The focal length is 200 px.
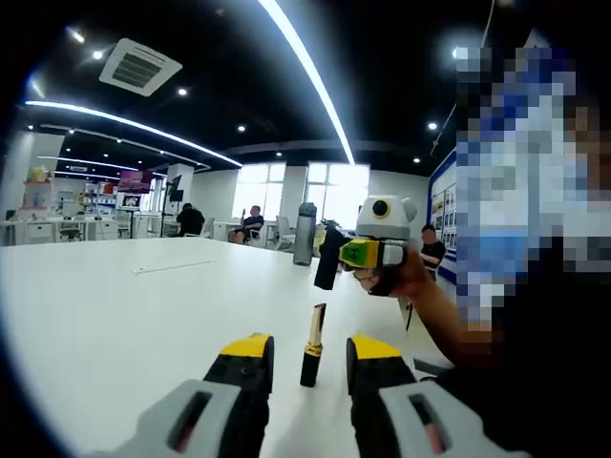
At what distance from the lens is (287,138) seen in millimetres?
3847

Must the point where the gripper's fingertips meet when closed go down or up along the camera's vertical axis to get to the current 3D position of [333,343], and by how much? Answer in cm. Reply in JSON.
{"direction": "down", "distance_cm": 8.5}

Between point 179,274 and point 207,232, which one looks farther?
point 207,232

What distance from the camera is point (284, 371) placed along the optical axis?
0.577 ft

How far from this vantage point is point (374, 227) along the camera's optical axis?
265 millimetres

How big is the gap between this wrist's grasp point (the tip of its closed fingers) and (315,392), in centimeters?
9.3

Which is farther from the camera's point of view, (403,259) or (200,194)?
(200,194)

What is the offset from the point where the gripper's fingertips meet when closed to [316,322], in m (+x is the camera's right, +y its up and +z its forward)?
(0.008, -0.014, 0.027)

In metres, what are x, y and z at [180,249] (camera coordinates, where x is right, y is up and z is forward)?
(-0.550, -0.033, 0.740)

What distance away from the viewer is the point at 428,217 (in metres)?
3.78

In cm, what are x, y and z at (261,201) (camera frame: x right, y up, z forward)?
(-127.8, 106.4, 520.3)

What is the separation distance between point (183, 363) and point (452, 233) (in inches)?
124.47

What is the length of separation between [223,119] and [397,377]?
4.15 m

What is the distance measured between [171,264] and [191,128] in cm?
422.5

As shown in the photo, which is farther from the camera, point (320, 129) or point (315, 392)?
point (320, 129)

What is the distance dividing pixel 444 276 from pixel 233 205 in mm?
5287

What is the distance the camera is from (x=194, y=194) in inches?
224.19

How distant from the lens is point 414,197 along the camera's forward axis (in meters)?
4.03

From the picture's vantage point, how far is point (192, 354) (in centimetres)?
16.9

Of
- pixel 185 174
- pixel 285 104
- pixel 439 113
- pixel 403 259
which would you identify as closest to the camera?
pixel 403 259

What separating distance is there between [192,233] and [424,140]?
447.6cm

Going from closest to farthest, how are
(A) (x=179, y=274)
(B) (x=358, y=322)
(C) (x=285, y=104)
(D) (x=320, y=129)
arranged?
1. (B) (x=358, y=322)
2. (A) (x=179, y=274)
3. (C) (x=285, y=104)
4. (D) (x=320, y=129)

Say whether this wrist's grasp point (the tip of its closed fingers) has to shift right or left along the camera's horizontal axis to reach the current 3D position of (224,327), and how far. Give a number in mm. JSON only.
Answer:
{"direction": "left", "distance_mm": 114}

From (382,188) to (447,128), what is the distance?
2.22 meters

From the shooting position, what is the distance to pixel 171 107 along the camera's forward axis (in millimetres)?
2334

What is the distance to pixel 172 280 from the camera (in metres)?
0.38

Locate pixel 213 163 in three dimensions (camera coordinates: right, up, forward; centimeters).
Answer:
(-290.5, 237.3, 530.3)
